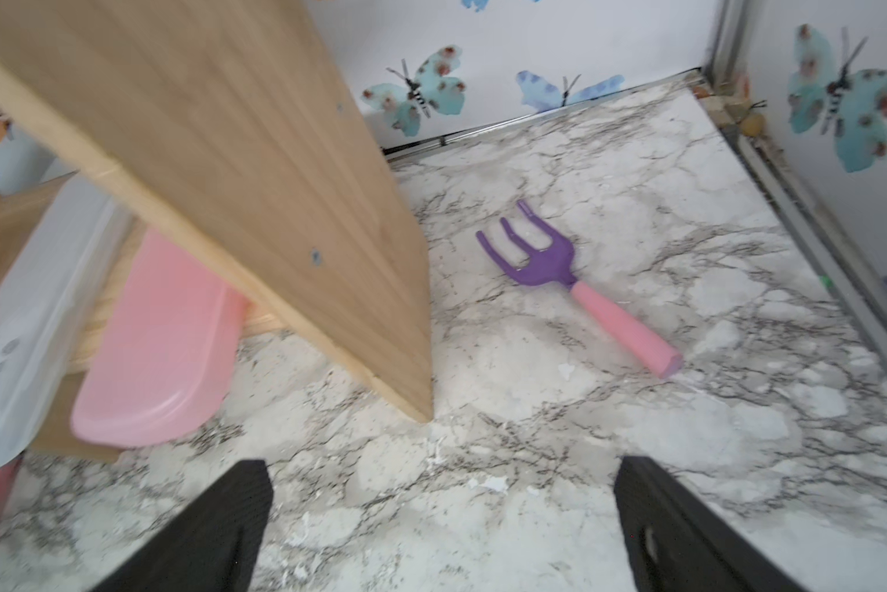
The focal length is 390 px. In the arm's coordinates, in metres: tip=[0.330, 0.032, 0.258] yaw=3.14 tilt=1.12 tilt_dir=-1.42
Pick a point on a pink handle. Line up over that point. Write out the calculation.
Pink handle: pixel (658, 355)
Where the gripper would land: (533, 543)
Error right in the image ≈ 0.116 m
Error up in the image ≈ 0.115 m
Image right, in the arm's axes = (cos(yaw), sin(yaw)) = (cos(3.14), sin(3.14)) = (-1.000, 0.002)
Image up, in the arm's axes = (-sin(yaw), cos(yaw)) = (-0.002, -1.000)
Move = error right · image right + error up · image up = 0.116 · (-1.000, 0.002) + 0.115 · (-0.002, -1.000) = (-0.116, -0.115) m
Goal = tip + move = (0.330, 0.032) + (-0.116, -0.115) = (0.214, -0.083) m
Distance to move = √((-0.116)² + (-0.115)²) = 0.163 m
Lined up to begin with (within 0.02 m)? 0.163 ≥ 0.02, so no
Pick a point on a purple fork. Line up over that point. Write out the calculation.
Purple fork: pixel (550, 263)
Where the gripper would land: (533, 543)
Error right in the image ≈ 0.050 m
Error up in the image ≈ 0.223 m
Image right, in the arm's axes = (cos(yaw), sin(yaw)) = (cos(3.14), sin(3.14)) = (-1.000, 0.002)
Image up, in the arm's axes = (-sin(yaw), cos(yaw)) = (-0.002, -1.000)
Move = error right · image right + error up · image up = 0.050 · (-1.000, 0.002) + 0.223 · (-0.002, -1.000) = (-0.050, -0.223) m
Goal = tip + move = (0.330, 0.032) + (-0.050, -0.223) = (0.280, -0.191) m
Distance to move = √((-0.050)² + (-0.223)²) = 0.229 m
Lined up to begin with (within 0.02 m)? 0.229 ≥ 0.02, so no
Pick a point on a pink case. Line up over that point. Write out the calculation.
Pink case: pixel (159, 374)
Where the gripper would land: (533, 543)
Error right in the image ≈ -0.138 m
Error up in the image ≈ 0.050 m
Image right, in the arm's axes = (cos(yaw), sin(yaw)) = (cos(3.14), sin(3.14)) = (-1.000, 0.002)
Image up, in the arm's axes = (-sin(yaw), cos(yaw)) = (-0.002, -1.000)
Move = error right · image right + error up · image up = -0.138 · (-1.000, 0.002) + 0.050 · (-0.002, -1.000) = (0.138, -0.050) m
Goal = tip + move = (0.330, 0.032) + (0.138, -0.050) = (0.468, -0.018) m
Distance to move = √(0.138² + (-0.050)²) = 0.147 m
Lined up to begin with (within 0.02 m)? 0.147 ≥ 0.02, so no
